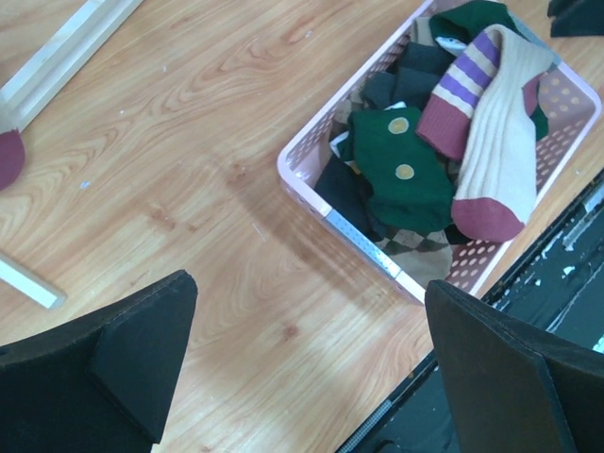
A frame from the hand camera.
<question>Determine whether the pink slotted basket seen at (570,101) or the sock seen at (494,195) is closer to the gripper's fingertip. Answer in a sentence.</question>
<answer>Measured against the pink slotted basket seen at (570,101) and the sock seen at (494,195), the gripper tips sit closer to the sock.</answer>
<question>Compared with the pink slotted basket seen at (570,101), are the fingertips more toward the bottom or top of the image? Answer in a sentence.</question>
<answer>The fingertips are closer to the bottom edge than the pink slotted basket seen at (570,101).</answer>
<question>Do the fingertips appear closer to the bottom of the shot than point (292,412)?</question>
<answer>No.</answer>
